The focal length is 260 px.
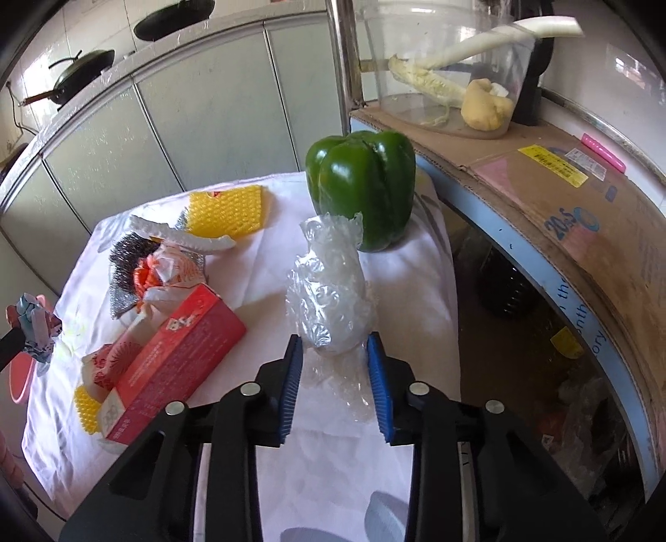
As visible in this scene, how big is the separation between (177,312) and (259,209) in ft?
0.413

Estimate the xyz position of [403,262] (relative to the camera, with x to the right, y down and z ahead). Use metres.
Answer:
(0.050, -0.011, 0.183)

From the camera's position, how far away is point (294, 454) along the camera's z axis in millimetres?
122

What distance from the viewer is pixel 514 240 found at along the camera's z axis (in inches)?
7.06

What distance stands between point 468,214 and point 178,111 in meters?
0.764

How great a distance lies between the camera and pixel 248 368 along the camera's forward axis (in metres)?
0.158

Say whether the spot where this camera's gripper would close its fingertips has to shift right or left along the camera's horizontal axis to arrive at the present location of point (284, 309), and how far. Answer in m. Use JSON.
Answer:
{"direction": "left", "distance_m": 0.037}

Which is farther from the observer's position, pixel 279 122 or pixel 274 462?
pixel 279 122

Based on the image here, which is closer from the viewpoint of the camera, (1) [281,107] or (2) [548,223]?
(2) [548,223]

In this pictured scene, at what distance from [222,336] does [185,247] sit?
0.088m

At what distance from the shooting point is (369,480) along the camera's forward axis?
10.6 cm

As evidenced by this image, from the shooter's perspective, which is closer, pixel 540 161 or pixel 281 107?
pixel 540 161

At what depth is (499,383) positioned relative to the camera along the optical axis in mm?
419

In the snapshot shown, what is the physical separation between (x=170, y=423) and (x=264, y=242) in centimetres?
18.3

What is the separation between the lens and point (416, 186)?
0.757 ft

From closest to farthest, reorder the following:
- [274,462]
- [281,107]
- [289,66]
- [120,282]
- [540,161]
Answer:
[274,462]
[120,282]
[540,161]
[289,66]
[281,107]

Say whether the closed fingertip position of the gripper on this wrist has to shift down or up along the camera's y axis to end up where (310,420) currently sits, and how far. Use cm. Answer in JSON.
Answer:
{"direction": "down", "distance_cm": 4.8}

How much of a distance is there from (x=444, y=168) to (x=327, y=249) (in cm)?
16.9

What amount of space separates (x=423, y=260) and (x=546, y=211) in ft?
0.398

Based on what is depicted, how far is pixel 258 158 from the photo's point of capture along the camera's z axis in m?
0.761

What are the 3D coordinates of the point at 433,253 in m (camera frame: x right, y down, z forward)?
(0.075, -0.018, 0.184)

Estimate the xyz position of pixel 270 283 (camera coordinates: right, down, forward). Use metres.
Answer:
(-0.050, 0.005, 0.197)

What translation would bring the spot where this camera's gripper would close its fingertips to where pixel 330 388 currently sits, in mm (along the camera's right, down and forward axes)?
(-4, 30, 13)

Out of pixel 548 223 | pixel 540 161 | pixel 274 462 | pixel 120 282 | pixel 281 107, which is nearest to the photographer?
pixel 274 462

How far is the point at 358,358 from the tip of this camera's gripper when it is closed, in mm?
13

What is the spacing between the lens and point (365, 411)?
0.130 metres

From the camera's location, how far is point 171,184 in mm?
664
